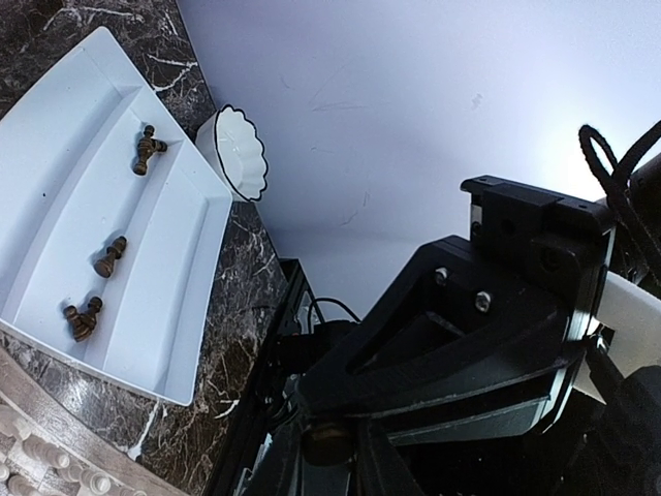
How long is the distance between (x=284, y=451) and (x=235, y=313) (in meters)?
0.408

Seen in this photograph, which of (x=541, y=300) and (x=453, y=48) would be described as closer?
(x=541, y=300)

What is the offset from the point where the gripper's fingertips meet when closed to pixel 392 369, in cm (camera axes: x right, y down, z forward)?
(1.8, -2.0, 0.2)

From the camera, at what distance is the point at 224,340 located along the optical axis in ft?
1.406

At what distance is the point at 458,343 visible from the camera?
93 mm

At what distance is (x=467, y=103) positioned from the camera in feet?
1.647

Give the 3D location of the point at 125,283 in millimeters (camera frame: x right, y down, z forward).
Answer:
(-162, 28, 263)

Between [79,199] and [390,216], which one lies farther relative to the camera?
[390,216]

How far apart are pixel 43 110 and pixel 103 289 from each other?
0.164 metres

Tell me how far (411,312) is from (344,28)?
500 millimetres

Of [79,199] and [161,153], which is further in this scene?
[161,153]

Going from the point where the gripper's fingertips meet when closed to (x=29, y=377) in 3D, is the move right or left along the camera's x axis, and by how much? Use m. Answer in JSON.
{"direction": "left", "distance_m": 0.191}

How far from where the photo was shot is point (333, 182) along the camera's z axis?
622mm

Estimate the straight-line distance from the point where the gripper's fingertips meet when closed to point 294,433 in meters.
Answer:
0.013

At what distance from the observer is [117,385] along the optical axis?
10.00 inches

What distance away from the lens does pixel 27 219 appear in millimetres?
202

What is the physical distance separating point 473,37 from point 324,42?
232 mm

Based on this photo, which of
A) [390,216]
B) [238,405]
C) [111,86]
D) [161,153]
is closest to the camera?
[111,86]

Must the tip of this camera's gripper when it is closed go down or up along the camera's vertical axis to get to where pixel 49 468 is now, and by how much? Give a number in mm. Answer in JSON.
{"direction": "down", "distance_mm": 91}

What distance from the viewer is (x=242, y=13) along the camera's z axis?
47.2 centimetres

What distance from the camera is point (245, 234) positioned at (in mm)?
531

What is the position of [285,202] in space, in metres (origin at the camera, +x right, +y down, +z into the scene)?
(-0.067, -0.089, 0.657)

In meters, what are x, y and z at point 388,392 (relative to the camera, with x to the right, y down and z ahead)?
(0.018, 0.038, 0.089)

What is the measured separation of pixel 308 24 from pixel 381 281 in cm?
51.1

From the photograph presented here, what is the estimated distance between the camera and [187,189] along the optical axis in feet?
1.328

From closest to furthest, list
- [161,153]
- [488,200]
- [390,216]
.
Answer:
[488,200] → [161,153] → [390,216]

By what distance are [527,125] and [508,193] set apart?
0.513m
